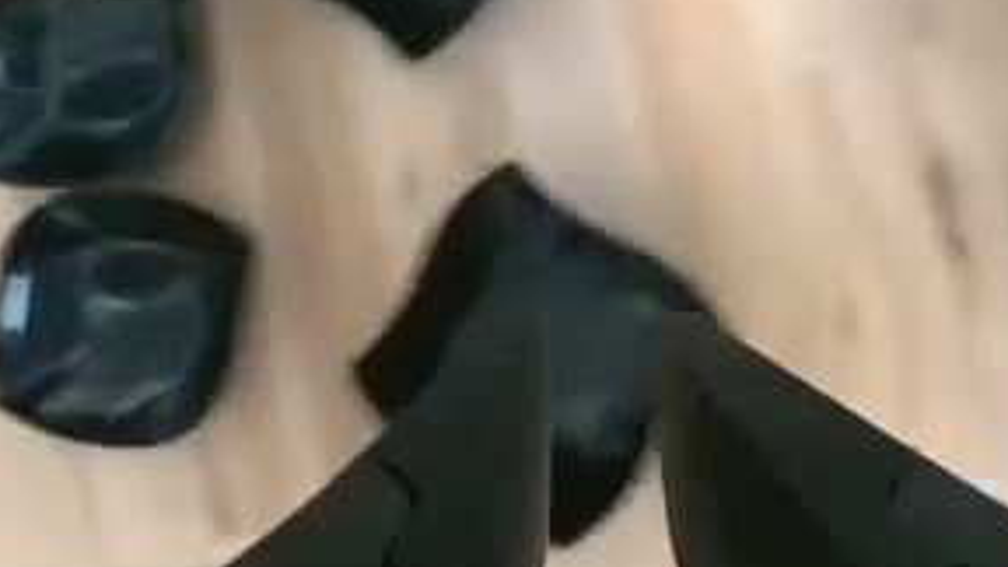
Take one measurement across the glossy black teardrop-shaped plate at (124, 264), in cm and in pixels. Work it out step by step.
True size ≈ 8.4 cm
Edge pixels: (94, 444), (135, 195)
Size in pixels = √((135 − 94)² + (444 − 195)²) = 252 px
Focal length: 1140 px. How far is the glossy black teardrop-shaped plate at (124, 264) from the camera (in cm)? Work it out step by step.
Distance from the camera = focal length × true size / size in pixels = 1140 × 8.4 / 252 = 38.0 cm
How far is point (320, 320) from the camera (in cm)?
38.5
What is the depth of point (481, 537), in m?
0.064
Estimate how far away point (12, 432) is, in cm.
40.6
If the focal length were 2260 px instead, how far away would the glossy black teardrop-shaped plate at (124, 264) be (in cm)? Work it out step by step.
Distance from the camera = focal length × true size / size in pixels = 2260 × 8.4 / 252 = 75.3 cm
